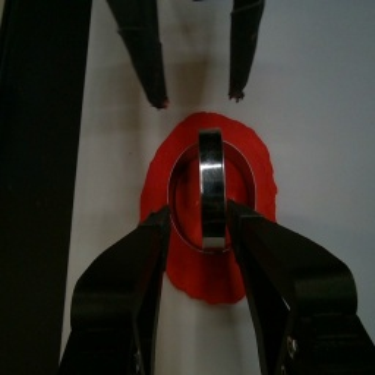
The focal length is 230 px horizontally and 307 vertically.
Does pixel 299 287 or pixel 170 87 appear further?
pixel 170 87

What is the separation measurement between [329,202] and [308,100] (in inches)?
2.79

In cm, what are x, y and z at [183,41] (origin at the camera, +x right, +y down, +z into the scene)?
(-0.5, -10.8, 22.9)

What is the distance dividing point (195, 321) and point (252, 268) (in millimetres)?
87

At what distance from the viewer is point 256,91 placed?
21.1 centimetres

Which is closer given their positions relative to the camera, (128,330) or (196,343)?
(128,330)

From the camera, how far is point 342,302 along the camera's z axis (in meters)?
0.071

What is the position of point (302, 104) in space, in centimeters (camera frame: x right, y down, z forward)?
(10.2, -5.5, 20.4)

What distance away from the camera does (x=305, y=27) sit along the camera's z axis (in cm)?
22.0

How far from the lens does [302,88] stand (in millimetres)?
207

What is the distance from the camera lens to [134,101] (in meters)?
0.224

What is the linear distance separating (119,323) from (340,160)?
198mm

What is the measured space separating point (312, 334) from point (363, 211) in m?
0.155

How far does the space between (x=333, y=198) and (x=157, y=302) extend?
0.157 m

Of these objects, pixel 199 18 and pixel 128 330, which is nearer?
pixel 128 330

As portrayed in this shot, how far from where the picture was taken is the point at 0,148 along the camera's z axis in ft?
0.769

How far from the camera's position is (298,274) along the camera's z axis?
2.88 inches

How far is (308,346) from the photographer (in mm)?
66

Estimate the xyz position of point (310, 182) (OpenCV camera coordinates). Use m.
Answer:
(0.102, -0.002, 0.191)

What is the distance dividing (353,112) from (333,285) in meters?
0.176

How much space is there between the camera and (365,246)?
17.7 centimetres
